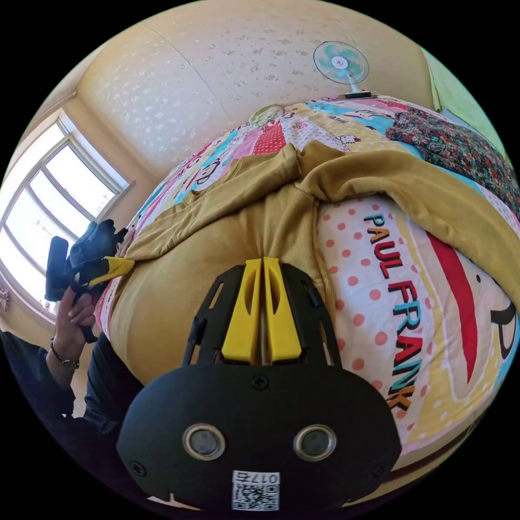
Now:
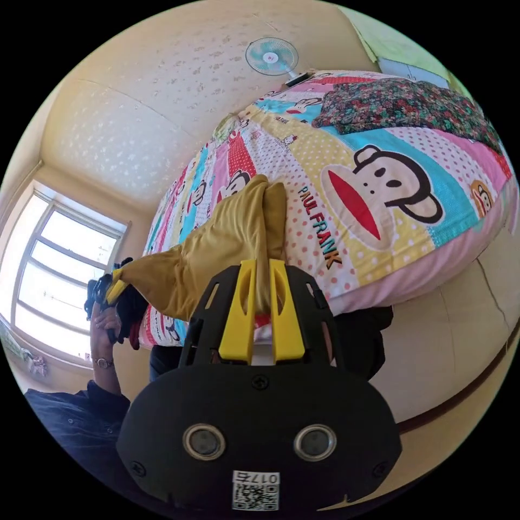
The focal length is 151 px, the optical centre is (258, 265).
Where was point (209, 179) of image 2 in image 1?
[225, 158]
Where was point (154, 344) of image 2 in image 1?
[102, 331]
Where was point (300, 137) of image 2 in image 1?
[366, 141]
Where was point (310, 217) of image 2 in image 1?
[390, 284]
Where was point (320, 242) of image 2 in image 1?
[395, 358]
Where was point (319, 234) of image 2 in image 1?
[400, 336]
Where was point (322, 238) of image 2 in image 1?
[401, 348]
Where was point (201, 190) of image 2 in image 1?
[211, 168]
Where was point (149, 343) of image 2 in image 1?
[99, 326]
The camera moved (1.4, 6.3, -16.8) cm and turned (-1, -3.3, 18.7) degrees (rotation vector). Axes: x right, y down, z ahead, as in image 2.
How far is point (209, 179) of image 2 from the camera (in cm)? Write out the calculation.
Same point in image 1: (225, 158)
Lens distortion: too large to triangulate
Depth by eye ~ 73.4 cm
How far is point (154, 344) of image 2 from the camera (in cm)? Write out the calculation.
Same point in image 1: (102, 331)
Lens distortion: too large to triangulate
Depth by eye ~ 60.1 cm
